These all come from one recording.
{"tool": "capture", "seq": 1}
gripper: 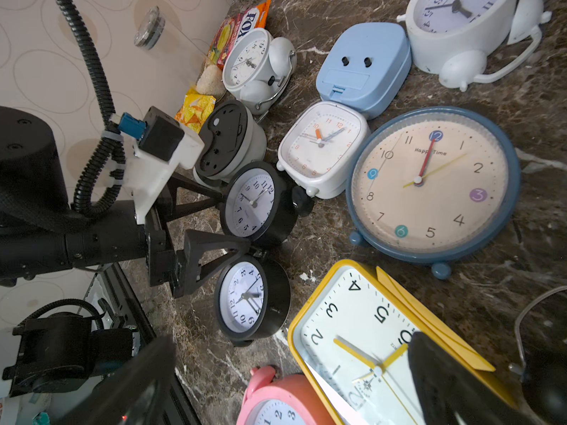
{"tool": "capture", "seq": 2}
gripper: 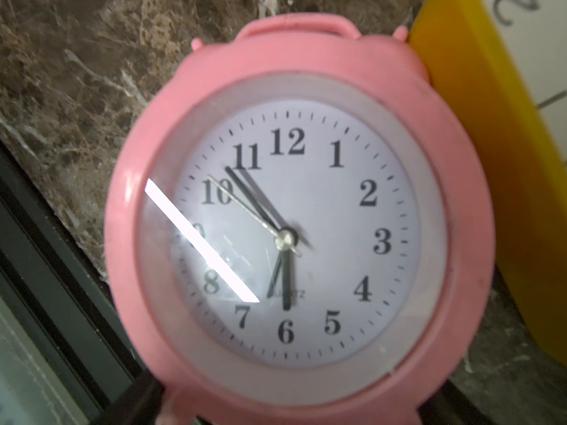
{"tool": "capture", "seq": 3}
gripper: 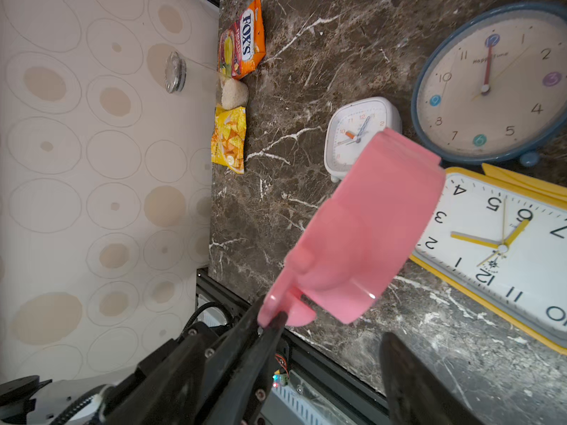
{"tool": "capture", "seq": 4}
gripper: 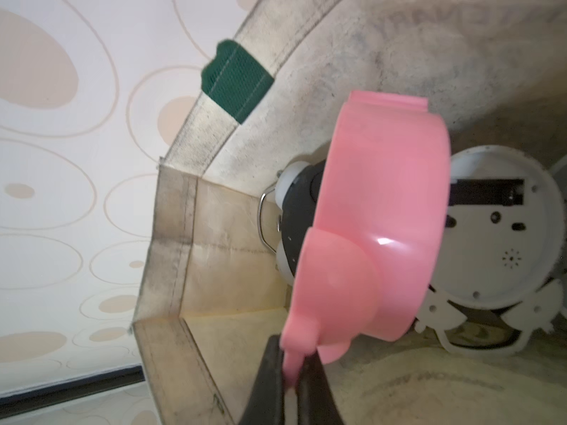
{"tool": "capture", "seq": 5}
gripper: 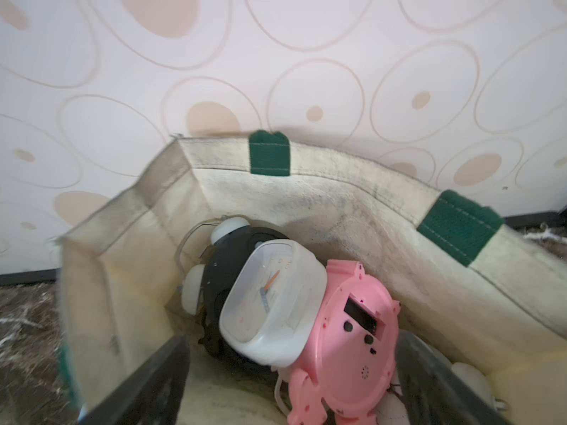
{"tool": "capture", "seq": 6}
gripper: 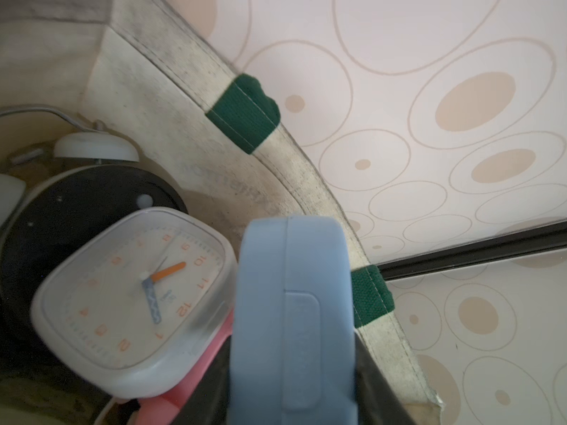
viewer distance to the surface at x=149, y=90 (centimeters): 14.6
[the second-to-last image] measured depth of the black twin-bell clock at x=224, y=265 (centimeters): 25.2
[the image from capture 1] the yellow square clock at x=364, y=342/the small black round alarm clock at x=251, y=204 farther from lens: small black round alarm clock
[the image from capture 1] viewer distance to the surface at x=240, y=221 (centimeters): 31.3
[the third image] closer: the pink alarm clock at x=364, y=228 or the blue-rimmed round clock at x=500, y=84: pink alarm clock
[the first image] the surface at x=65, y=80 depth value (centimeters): 48.9
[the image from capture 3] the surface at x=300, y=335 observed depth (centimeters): 42.3
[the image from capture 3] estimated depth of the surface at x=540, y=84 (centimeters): 18.4
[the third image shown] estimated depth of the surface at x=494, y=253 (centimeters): 20.7
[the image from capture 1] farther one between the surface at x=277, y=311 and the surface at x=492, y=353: surface at x=277, y=311
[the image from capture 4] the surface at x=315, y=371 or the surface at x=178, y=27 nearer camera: surface at x=315, y=371
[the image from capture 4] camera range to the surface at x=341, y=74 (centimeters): 15.4
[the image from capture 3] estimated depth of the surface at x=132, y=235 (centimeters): 60.5
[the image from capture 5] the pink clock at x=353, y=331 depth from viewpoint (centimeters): 20.5
